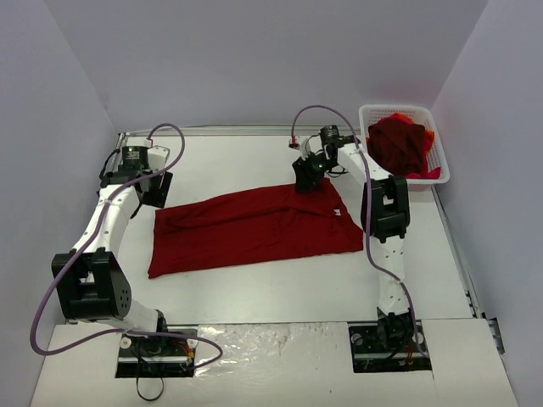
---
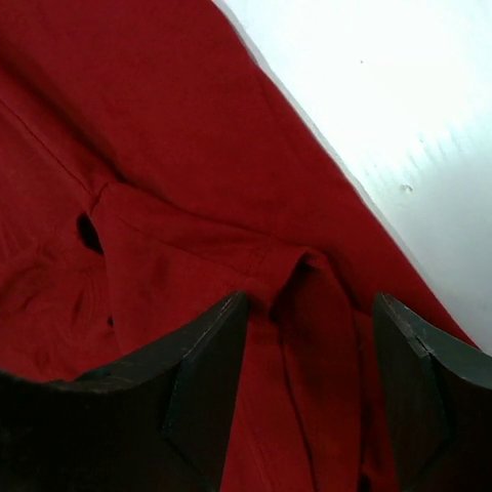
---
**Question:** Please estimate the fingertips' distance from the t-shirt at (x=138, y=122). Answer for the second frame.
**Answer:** The t-shirt at (x=138, y=122) is located 11.2 cm from the end effector's fingertips.

